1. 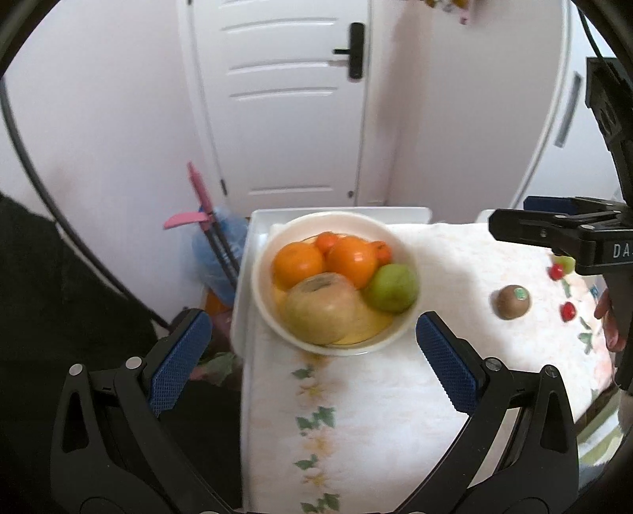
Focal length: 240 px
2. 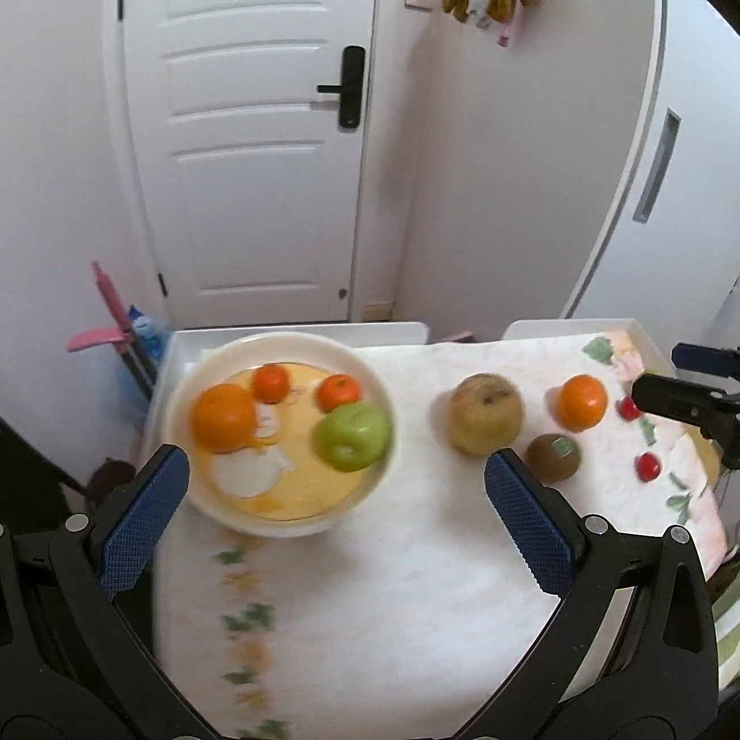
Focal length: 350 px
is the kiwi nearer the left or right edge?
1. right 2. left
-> 1
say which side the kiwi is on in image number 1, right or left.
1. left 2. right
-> 2
